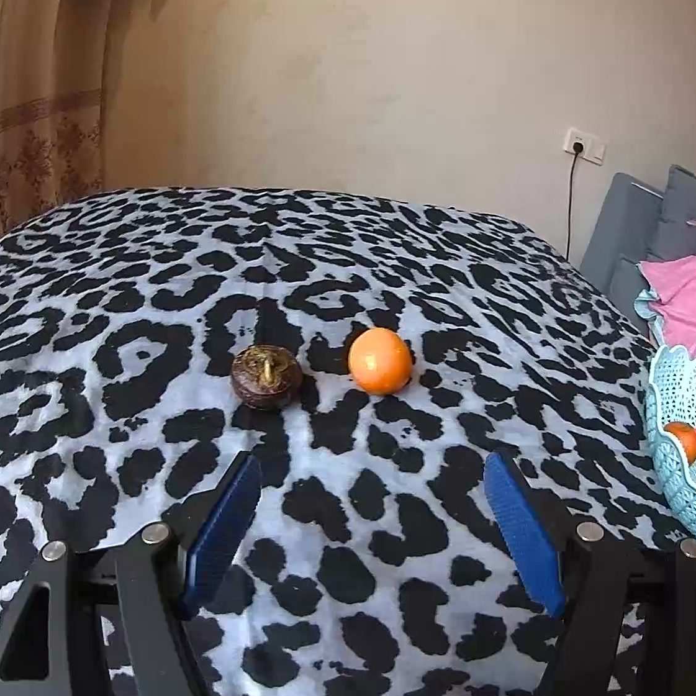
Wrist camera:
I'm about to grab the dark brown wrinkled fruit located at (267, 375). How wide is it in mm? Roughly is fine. 40mm.
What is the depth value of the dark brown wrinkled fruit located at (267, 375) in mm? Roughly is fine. 196mm.
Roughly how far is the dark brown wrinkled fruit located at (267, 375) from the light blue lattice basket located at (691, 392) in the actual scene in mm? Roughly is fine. 360mm.
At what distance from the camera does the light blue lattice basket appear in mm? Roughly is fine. 263mm.
